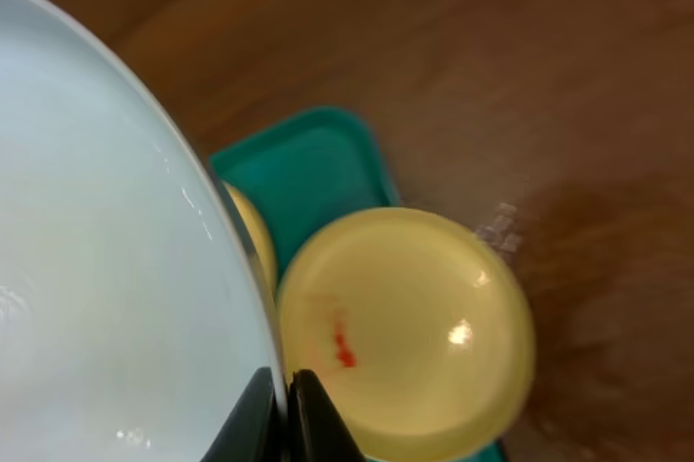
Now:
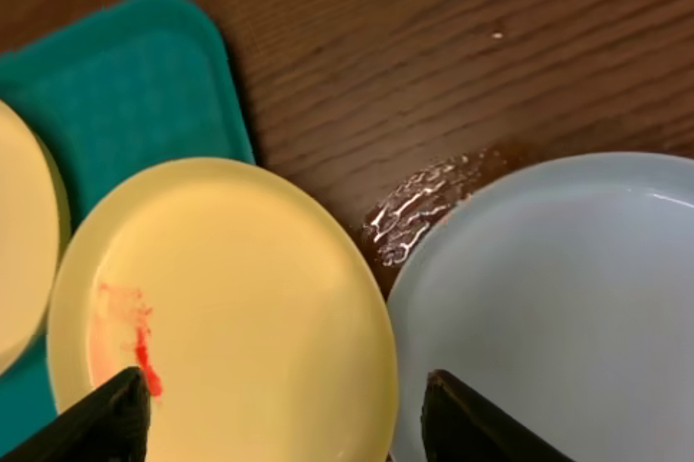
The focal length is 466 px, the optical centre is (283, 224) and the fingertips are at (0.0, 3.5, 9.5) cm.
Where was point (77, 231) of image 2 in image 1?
[293, 257]
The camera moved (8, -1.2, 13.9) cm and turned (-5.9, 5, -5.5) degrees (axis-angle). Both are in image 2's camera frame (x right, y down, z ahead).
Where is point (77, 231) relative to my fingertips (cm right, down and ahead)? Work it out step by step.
Match in image 1: (293, 257)
Lens distortion: small
Without the rotation = (293, 257) rotated by (5.9, -5, 5.5) degrees = (251, 208)
Disparity in x = 251 - 77 = 174 px
Pixels from centre = 251 - 283 = -32 px
Depth = (focal length × move right - pixels from centre × move ahead) / disparity = (466 × 8 - (-32) × 13.9) / 174 = (3728 - (-444.8)) / 174 = 4172.8 / 174 = 24.0 cm
Right of the camera = (x - centre x) × depth / focal length = (77 - 283) × 24.0 / 466 = -10.6 cm
Down from the camera = (y - centre y) × depth / focal length = (231 - 224) × 24.0 / 466 = 0.4 cm
From the fingertips = (right, down, depth) - fingertips = (-10.6, 0.4, 24.0) - (0.0, 3.5, 9.5) = (-10.6, -3.1, 14.5) cm
Between the fingers? no
